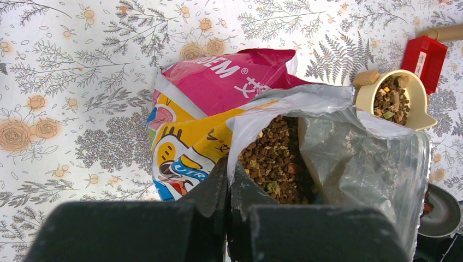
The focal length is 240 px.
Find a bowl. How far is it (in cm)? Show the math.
Position in the image: (439, 223)
Edges: (436, 237), (447, 191)
Size in the image = √((447 − 436)² + (237 − 191)²) = 47 px
Real size ≈ 7.1 cm
Distance from the camera = focal length × real size ÷ size in the image = 240 × 7.1 ÷ 47 = 36.3 cm
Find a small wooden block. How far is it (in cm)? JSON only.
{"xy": [367, 77], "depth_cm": 41.8}
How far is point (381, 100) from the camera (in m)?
0.42
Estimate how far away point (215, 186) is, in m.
0.10
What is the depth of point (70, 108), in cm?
34.1
